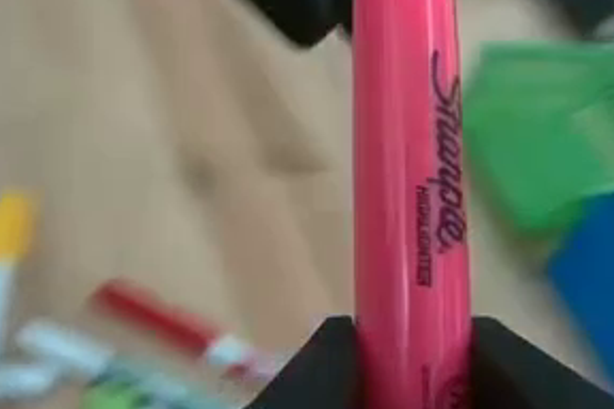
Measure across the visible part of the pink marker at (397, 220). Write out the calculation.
Actual size ≈ 1.6 cm
Endpoints: (355, 222), (466, 217)
Size in the image = √((466 − 355)² + (222 − 217)²) = 111 px
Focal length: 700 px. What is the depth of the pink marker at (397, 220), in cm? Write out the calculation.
Depth = focal length × actual size / size in the image = 700 × 1.6 / 111 = 10.1 cm
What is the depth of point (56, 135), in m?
0.29
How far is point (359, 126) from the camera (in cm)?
10.4
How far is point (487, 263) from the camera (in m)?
0.38
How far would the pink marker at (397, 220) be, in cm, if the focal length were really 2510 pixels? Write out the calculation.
Depth = focal length × actual size / size in the image = 2510 × 1.6 / 111 = 36.2 cm
